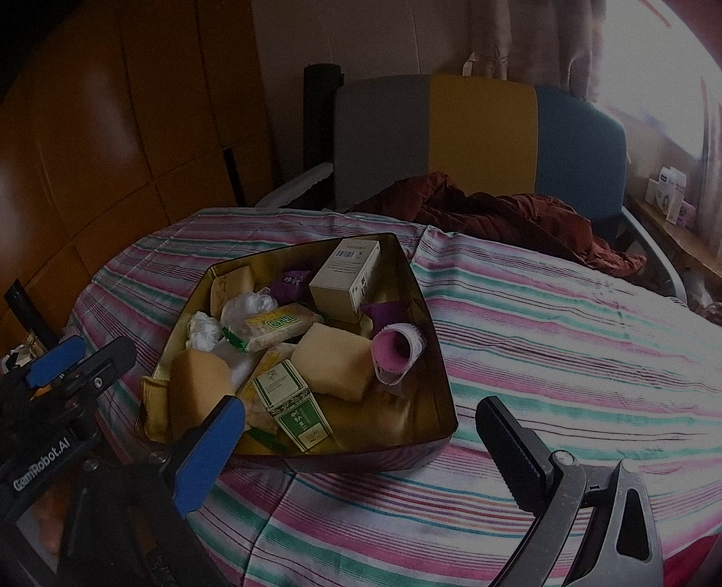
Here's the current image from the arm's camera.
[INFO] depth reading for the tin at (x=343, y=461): 6.6 in.
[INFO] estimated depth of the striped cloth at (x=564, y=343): 10.3 in.
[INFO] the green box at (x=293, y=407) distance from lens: 6.6 in.
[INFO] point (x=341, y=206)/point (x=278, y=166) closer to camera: Point (x=341, y=206).
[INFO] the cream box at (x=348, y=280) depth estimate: 11.4 in.
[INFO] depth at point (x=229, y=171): 41.6 in.
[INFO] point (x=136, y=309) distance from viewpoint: 16.0 in.
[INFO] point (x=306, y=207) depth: 42.9 in.
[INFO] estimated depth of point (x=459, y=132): 28.8 in.
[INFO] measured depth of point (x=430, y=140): 31.0 in.
